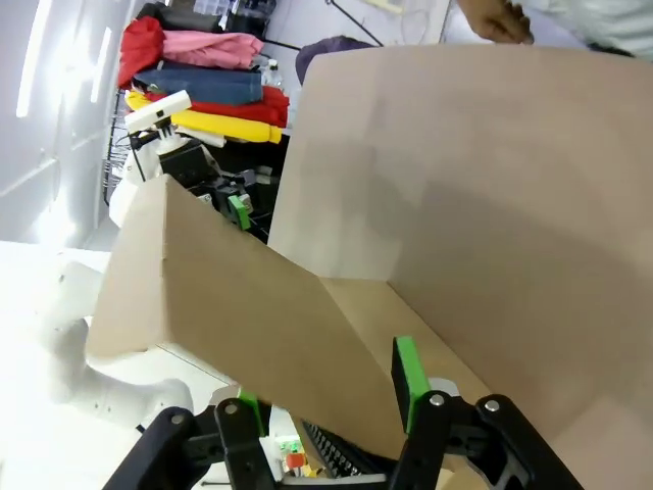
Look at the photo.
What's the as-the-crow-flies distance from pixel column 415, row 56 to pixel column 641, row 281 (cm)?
33.8 centimetres
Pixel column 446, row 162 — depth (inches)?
13.0 inches
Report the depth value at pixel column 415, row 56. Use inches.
14.9 inches
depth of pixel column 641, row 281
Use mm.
157 millimetres
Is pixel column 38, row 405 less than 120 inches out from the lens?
yes
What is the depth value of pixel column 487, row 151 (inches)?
11.1 inches
